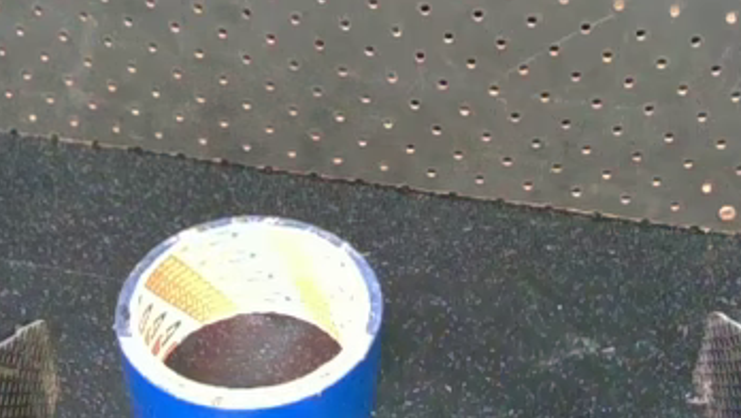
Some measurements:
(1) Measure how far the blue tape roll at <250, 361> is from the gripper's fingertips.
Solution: ~20.2 centimetres.
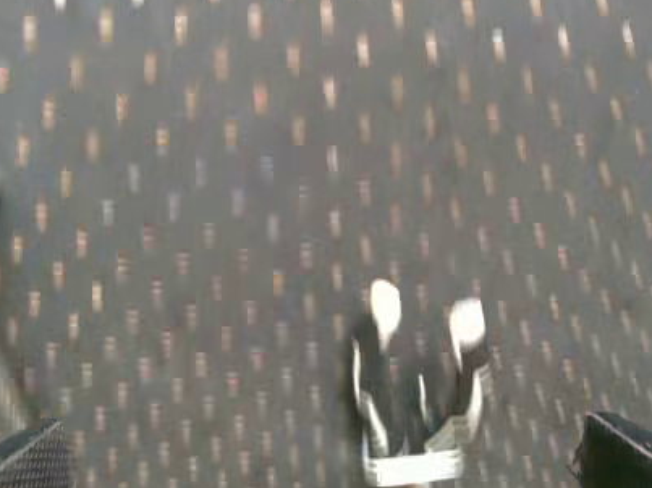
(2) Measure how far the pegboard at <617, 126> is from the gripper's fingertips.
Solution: ~18.8 centimetres.
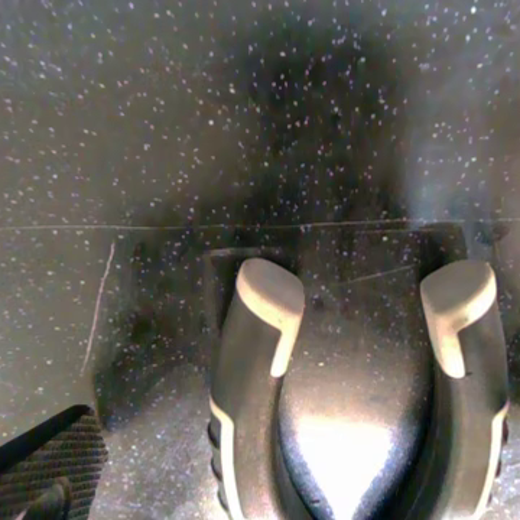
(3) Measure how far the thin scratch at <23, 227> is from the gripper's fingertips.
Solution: ~6.9 centimetres.
